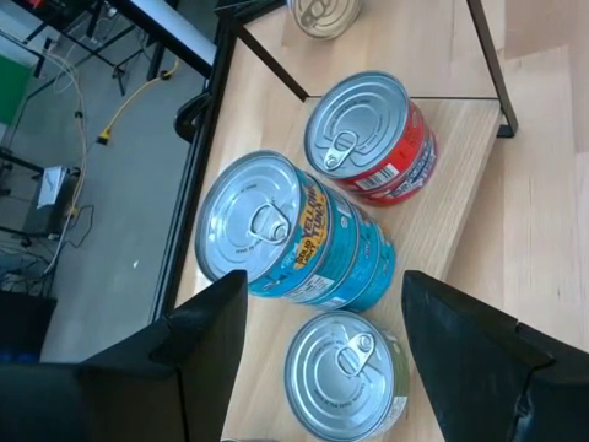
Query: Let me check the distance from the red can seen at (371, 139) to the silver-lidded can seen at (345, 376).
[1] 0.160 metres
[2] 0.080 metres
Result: 1
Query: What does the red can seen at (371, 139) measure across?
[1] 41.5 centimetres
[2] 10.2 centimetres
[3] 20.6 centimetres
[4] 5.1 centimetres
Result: 2
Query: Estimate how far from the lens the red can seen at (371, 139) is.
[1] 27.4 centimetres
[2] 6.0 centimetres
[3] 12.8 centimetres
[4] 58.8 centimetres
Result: 1
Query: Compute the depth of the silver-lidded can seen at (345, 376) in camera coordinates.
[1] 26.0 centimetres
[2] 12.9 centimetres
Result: 1
